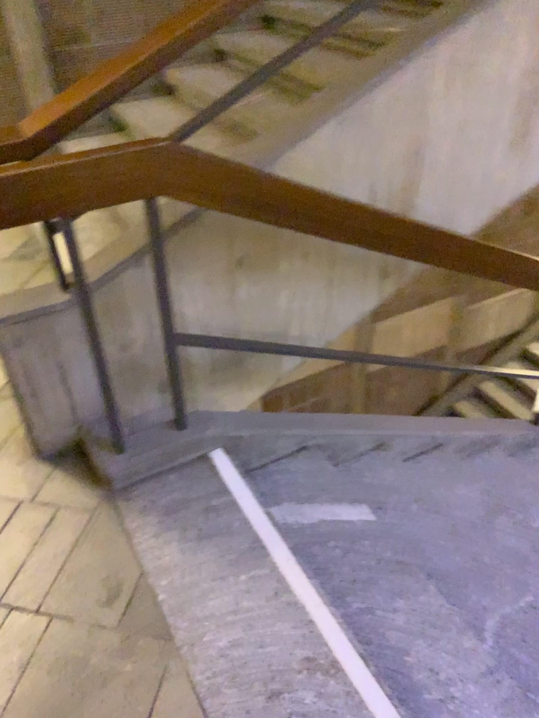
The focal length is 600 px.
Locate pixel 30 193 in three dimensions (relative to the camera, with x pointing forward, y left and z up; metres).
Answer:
(1.26, 0.50, 0.33)

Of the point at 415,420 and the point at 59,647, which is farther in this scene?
the point at 415,420

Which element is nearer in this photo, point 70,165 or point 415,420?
point 70,165

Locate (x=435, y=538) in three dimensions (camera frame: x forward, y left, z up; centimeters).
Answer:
(196, -54, -61)

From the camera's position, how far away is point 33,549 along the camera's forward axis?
1.58 metres

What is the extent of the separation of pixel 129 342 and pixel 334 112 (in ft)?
2.93

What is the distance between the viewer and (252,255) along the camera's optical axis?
182 centimetres

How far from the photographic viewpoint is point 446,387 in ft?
8.19

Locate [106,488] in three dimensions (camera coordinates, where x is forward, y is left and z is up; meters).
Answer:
(1.74, 0.47, -0.40)

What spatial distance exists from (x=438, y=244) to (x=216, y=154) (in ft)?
2.60

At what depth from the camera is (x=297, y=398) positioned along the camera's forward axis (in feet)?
7.14

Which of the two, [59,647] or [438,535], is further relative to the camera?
[438,535]

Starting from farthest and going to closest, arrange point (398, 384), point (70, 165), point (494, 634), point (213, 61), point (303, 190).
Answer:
point (213, 61) → point (398, 384) → point (494, 634) → point (303, 190) → point (70, 165)

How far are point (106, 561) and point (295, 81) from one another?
7.66 feet

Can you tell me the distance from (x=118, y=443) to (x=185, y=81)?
225 cm

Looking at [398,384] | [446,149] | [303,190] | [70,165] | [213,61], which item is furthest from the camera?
[213,61]

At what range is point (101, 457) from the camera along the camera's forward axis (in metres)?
1.75

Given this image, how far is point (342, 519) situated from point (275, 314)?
69cm

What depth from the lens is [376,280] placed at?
2.15 m

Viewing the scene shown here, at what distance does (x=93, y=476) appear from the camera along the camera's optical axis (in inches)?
69.8

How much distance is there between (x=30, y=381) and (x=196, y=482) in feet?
1.80

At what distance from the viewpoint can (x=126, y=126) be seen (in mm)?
3242

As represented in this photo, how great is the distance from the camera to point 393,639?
1.52 m
